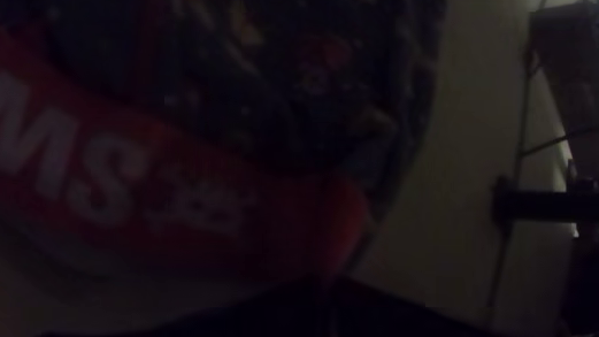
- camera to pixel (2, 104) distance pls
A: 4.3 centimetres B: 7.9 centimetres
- B
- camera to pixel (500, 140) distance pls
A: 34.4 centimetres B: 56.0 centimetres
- A
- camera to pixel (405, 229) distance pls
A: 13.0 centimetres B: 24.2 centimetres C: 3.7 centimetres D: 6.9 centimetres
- B
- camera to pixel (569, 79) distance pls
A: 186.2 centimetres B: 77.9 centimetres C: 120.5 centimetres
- B
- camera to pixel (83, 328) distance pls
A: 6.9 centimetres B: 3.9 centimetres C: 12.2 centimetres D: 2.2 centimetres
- C
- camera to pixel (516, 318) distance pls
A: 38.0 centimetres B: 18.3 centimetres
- A
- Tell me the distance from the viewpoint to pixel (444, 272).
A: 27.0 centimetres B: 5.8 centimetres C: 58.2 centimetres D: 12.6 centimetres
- A
